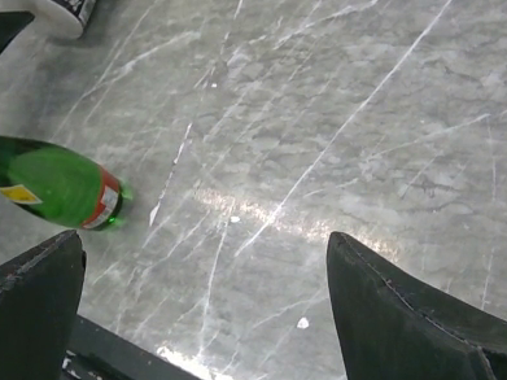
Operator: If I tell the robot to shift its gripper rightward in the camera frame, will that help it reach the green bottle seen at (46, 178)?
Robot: no
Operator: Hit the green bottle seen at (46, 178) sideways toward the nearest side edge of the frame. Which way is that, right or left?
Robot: left
